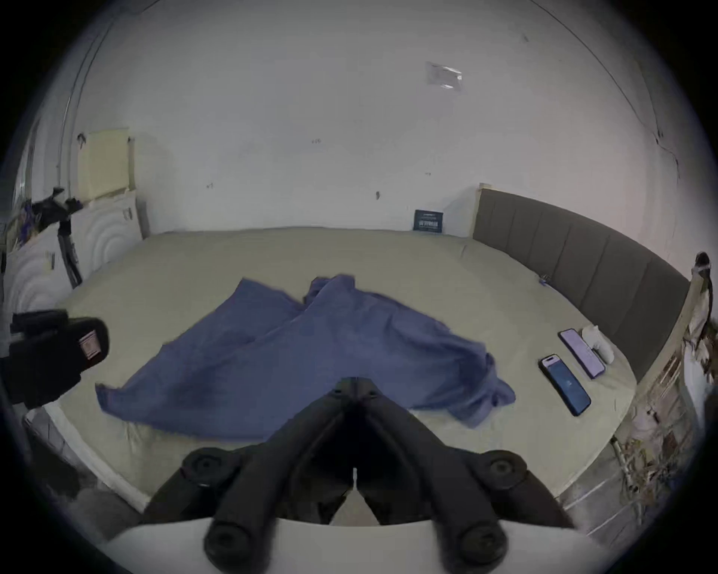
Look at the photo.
The direct distance between the surface at (262, 144) and the surface at (503, 394) works out to fifty-two inches.
The distance from the camera to the surface at (312, 323) is fourteen inches.
The surface at (262, 144) lies at roughly thirty-five inches from the camera.
Of the pair the surface at (204, 322) and the surface at (336, 371), the one farther out is the surface at (204, 322).
The surface at (503, 394) appears at a camera distance of ten inches.
Along the camera's viewing axis, the surface at (421, 238) is thirty-nine inches out.
Looking through the camera, the surface at (462, 426) is about nine inches away.
The surface at (462, 426) lies at a distance from the surface at (421, 238) of about thirty-five inches.
